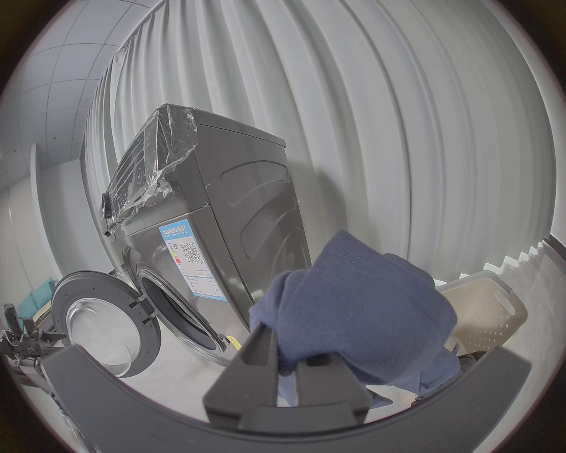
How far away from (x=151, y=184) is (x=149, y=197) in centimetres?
2.5

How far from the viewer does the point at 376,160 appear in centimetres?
53.9

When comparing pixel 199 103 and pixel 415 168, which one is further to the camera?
pixel 199 103

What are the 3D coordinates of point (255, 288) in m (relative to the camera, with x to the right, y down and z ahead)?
(-0.042, 0.095, 0.219)

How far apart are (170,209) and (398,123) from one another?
2.305 feet

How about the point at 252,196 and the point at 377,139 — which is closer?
the point at 252,196

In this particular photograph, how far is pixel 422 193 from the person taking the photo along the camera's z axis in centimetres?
51.0

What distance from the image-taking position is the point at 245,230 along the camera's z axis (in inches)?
8.58

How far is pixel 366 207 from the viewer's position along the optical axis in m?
0.648

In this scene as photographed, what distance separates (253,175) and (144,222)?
0.192 metres

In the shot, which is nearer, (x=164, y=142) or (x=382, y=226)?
(x=164, y=142)

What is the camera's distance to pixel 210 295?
18.0 centimetres

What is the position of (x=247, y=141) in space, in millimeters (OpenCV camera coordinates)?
(-66, -154, 252)

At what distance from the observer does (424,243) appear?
56.3cm

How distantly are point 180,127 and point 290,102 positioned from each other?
23.86 inches

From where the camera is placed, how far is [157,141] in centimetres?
11.2

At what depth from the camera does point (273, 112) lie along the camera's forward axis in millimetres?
528

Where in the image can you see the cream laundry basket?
(485, 306)
